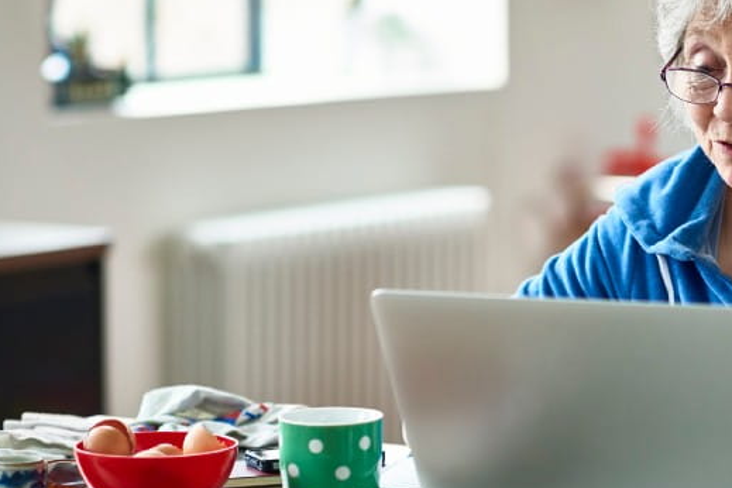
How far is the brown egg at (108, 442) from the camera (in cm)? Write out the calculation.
Endpoints: (82, 440), (135, 447)
Actual size ≈ 4.6 cm
Apparent size = √((135 - 82)² + (447 - 440)²) = 53 px
Focal length ≈ 2030 px
Distance = focal length × actual size / apparent size = 2030 × 4.6 / 53 = 176.2 cm
